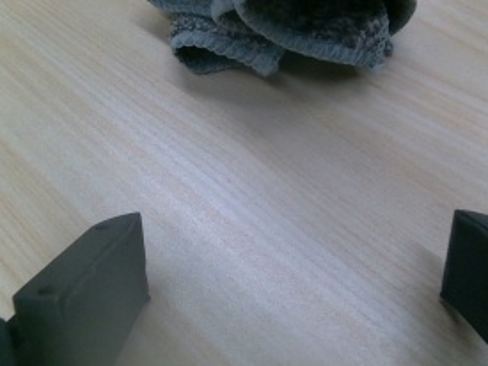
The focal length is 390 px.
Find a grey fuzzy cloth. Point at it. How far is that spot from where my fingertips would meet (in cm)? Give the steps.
Where the fingertips would meet: pixel (292, 233), depth ≈ 11.2 cm
Grey fuzzy cloth: pixel (233, 32), depth ≈ 12.6 cm
Forward = object depth − fingertip depth = 12.6 − 11.2 = 1.4 cm
Right of the fingertips ≈ -1.8 cm
Down from the fingertips ≈ -6.5 cm
Straight-line distance = √(forward² + right² + down²) = √(1.4² + (-1.8)² + (-6.5)²) = 6.9 cm
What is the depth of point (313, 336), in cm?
9.6
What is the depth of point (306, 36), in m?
0.12
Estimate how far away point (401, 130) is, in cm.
12.8
